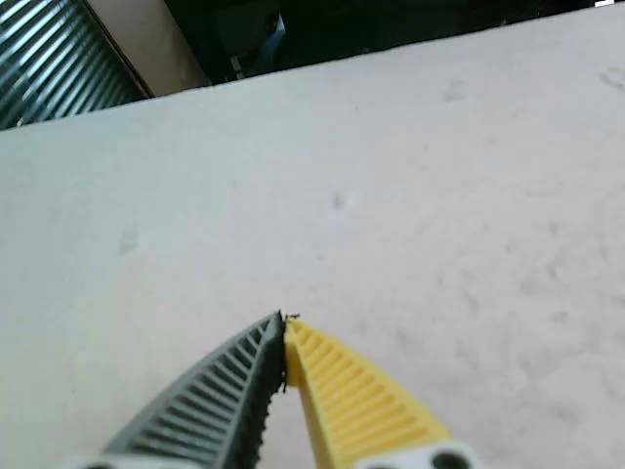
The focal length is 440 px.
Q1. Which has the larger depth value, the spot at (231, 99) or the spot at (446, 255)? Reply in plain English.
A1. Farther: the spot at (231, 99)

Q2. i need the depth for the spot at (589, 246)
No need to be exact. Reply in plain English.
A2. 226 mm, roughly.

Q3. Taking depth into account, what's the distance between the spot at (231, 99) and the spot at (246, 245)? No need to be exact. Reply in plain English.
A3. My estimate is 192 mm.

